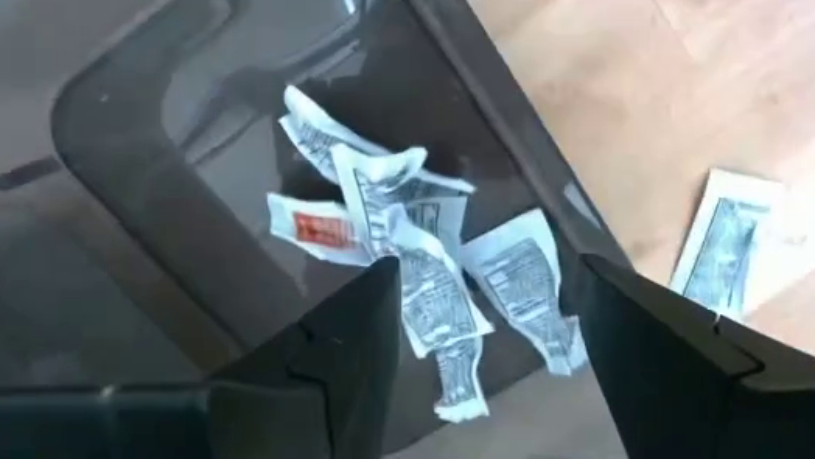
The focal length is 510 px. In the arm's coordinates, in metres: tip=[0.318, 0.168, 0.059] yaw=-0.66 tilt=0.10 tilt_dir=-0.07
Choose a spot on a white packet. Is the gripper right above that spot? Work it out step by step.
White packet: pixel (512, 255)
Where the gripper would land: (456, 195)
Offset right in the image ≈ 0.019 m
Offset up in the image ≈ -0.022 m
Image right, in the arm's axes = (cos(yaw), sin(yaw)) = (cos(-0.66), sin(-0.66)) = (0.790, -0.613)
Image up, in the arm's axes = (-sin(yaw), cos(yaw)) = (0.613, 0.790)
Move = offset right · image right + offset up · image up = 0.019 · (0.790, -0.613) + (-0.022) · (0.613, 0.790) = (0.002, -0.029) m
Goal = tip + move = (0.318, 0.168) + (0.002, -0.029) = (0.320, 0.139) m
Distance to move = √(0.002² + (-0.029)²) = 0.029 m
Lined up (within 0.02 m)? 0.029 ≥ 0.02, so no
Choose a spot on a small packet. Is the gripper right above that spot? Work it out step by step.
Small packet: pixel (459, 406)
Where the gripper would land: (456, 195)
Offset right in the image ≈ 0.001 m
Offset up in the image ≈ -0.080 m
Image right, in the arm's axes = (cos(yaw), sin(yaw)) = (cos(-0.66), sin(-0.66)) = (0.790, -0.613)
Image up, in the arm's axes = (-sin(yaw), cos(yaw)) = (0.613, 0.790)
Move = offset right · image right + offset up · image up = 0.001 · (0.790, -0.613) + (-0.080) · (0.613, 0.790) = (-0.048, -0.064) m
Goal = tip + move = (0.318, 0.168) + (-0.048, -0.064) = (0.270, 0.104) m
Distance to move = √((-0.048)² + (-0.064)²) = 0.080 m
Lined up (within 0.02 m)? 0.080 ≥ 0.02, so no
